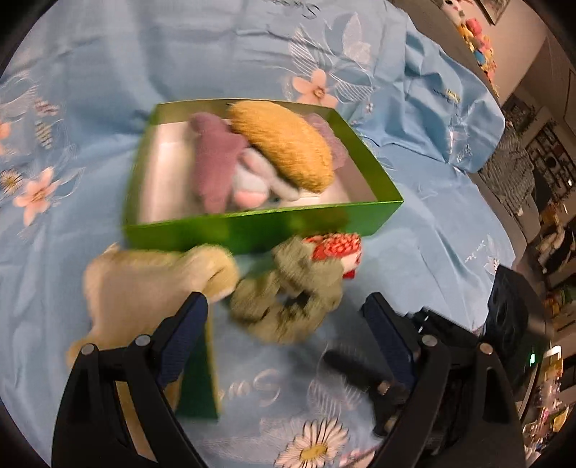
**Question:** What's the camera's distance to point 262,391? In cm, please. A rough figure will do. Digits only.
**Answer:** 15

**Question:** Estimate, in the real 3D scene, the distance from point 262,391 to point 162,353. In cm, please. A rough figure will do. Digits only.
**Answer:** 13

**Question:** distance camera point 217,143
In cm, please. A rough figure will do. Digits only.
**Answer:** 15

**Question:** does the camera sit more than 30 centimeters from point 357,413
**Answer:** no

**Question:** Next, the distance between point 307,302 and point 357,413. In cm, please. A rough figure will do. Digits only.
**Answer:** 13

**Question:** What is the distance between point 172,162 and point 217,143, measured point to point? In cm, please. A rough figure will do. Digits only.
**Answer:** 15

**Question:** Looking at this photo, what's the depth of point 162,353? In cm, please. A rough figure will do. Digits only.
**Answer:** 6

